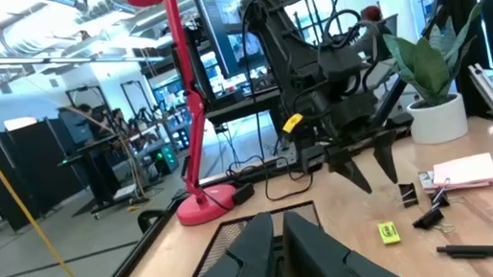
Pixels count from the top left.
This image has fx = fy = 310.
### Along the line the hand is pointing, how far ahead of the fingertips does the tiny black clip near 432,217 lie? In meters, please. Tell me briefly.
0.242 m more.

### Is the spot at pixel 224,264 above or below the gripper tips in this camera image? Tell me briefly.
In the camera image, the spot at pixel 224,264 is below the gripper tips.

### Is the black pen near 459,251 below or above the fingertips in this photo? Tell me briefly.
In the photo, the black pen near 459,251 is below the fingertips.

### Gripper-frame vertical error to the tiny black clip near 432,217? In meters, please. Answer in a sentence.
It's 0.131 m down.

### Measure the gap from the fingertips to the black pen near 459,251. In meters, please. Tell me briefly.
0.307 m, roughly.

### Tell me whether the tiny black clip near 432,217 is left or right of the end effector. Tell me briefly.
Right, as far as I can tell.

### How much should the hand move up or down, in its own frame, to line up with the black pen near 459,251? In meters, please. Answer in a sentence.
It's 0.135 m down in the gripper's frame.

